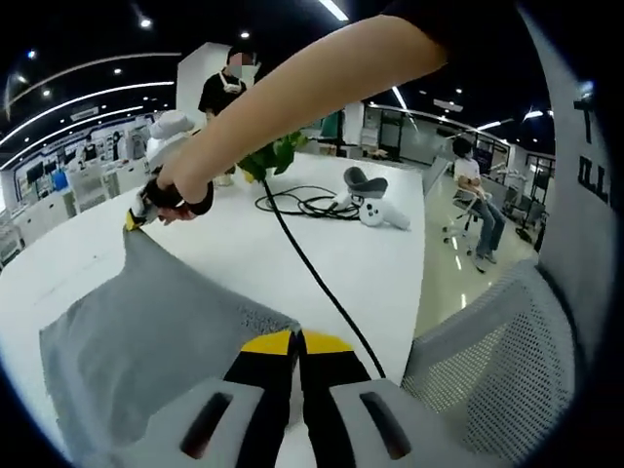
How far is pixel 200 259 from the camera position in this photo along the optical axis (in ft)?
1.12

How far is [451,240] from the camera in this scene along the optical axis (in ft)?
7.27

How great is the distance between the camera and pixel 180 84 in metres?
2.60

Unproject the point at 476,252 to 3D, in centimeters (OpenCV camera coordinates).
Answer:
(201.4, 17.2, 182.6)

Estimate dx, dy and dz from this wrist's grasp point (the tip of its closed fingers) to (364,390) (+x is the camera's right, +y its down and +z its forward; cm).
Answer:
(2.2, 0.0, -7.2)

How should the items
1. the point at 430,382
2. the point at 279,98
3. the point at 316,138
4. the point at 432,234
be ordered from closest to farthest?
1. the point at 279,98
2. the point at 430,382
3. the point at 316,138
4. the point at 432,234

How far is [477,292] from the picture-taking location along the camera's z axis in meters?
1.40

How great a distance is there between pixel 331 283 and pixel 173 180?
0.869 feet

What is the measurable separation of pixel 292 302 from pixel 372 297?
119 mm

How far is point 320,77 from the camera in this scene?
0.12 m

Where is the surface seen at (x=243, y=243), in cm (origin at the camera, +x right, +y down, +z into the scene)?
(-12.5, 1.1, 40.1)

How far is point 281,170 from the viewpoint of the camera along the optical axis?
2.237 feet

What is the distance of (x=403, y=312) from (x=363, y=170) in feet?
3.54

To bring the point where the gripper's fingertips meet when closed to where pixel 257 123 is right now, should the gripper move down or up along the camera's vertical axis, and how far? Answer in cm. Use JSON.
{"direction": "up", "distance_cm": 14.1}

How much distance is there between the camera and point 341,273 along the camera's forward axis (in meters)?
0.34

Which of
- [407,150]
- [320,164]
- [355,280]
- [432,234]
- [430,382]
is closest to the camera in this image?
[430,382]

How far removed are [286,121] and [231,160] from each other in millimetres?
64

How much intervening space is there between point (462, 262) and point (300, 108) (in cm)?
243.1

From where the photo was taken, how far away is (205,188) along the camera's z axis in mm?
208

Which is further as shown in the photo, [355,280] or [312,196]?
[312,196]

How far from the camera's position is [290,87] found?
122 millimetres

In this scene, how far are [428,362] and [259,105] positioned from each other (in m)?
0.31

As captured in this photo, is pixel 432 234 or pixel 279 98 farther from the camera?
pixel 432 234

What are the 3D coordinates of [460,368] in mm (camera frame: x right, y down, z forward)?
(156, 132, 132)

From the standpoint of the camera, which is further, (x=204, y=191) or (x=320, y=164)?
(x=320, y=164)

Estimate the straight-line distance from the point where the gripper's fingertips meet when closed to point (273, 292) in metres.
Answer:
0.18

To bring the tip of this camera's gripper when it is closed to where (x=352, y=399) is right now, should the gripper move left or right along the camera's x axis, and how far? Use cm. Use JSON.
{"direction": "right", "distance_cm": 1.7}
